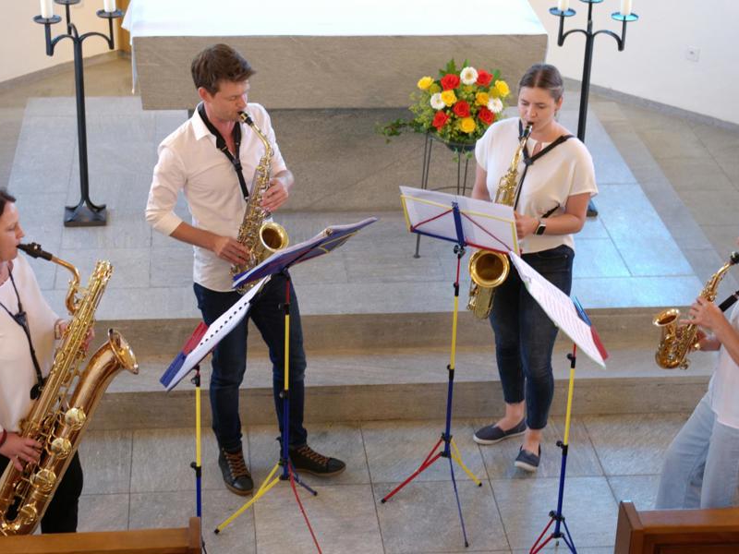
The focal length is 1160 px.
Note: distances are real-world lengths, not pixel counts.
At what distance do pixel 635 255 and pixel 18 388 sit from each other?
3.53 meters

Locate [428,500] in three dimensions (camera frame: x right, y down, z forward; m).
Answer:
(0.24, 0.93, 4.83)

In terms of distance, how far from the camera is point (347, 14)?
6.11 meters

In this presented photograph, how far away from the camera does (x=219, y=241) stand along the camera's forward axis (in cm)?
428

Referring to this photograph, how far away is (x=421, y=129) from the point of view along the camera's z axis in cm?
574

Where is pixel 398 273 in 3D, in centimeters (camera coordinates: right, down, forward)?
(15, -2, 588)

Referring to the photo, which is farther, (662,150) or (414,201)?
(662,150)

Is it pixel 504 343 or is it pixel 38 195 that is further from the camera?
pixel 38 195

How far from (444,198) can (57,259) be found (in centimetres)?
137

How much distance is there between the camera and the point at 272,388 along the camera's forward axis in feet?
17.1

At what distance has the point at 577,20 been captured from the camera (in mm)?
8623

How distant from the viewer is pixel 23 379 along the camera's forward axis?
12.0 feet

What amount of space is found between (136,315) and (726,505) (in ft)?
9.20

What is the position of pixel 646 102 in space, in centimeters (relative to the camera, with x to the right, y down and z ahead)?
(206, -131, 864)

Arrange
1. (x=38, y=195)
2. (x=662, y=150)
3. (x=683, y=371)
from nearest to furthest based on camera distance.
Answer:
(x=683, y=371), (x=38, y=195), (x=662, y=150)

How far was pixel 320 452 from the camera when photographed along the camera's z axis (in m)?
5.10

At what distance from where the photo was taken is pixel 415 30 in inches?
232

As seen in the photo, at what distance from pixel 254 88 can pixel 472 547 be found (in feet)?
8.42

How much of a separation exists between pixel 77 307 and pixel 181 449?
55.9 inches

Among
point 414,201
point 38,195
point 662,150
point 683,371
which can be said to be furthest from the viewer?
point 662,150

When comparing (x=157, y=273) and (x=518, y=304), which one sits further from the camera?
(x=157, y=273)

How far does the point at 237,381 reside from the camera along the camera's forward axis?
4625 mm

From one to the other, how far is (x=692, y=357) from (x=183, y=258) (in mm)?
2564
